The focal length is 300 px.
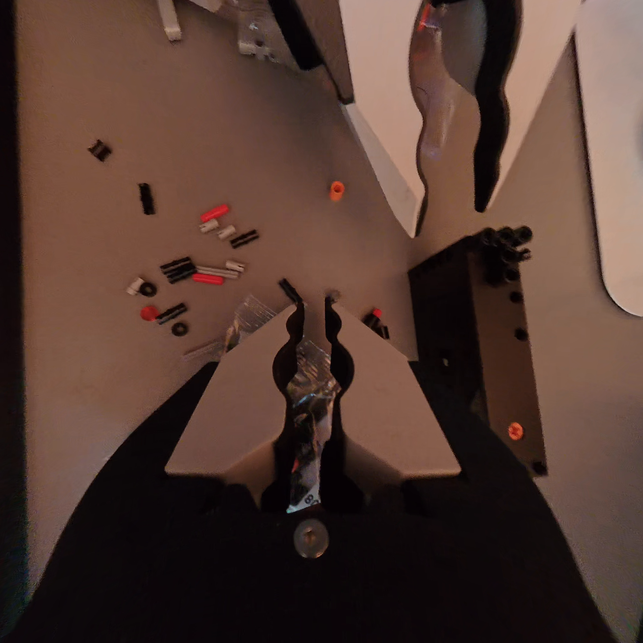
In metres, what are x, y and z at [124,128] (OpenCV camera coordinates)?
(-0.111, -0.107, 0.167)

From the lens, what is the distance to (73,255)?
0.156 m

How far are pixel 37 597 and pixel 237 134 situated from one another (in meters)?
0.202

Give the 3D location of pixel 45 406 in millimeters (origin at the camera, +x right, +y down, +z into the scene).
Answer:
(-143, 44, 147)

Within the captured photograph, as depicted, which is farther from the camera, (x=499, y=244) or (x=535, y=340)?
(x=535, y=340)

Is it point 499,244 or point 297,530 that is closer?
point 297,530

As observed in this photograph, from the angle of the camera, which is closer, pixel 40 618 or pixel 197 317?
pixel 40 618

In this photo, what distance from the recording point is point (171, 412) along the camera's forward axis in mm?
75

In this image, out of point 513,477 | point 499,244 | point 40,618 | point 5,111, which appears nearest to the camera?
point 40,618

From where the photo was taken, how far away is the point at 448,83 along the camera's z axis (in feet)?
0.639

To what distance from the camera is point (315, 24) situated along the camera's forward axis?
0.087 meters

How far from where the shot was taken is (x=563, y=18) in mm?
97

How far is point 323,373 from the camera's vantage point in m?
0.166

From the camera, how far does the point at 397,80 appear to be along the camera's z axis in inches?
3.89

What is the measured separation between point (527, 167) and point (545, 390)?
146 mm

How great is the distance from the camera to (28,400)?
0.146 m

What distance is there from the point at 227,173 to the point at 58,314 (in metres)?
0.119

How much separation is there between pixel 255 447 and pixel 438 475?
0.040m

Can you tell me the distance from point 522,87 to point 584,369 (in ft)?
0.580

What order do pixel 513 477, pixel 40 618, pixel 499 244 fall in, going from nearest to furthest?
pixel 40 618, pixel 513 477, pixel 499 244

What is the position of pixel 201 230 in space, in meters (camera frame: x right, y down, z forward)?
(-0.069, -0.051, 0.168)

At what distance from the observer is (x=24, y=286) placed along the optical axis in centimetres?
15.1

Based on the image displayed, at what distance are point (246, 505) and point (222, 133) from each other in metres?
0.193
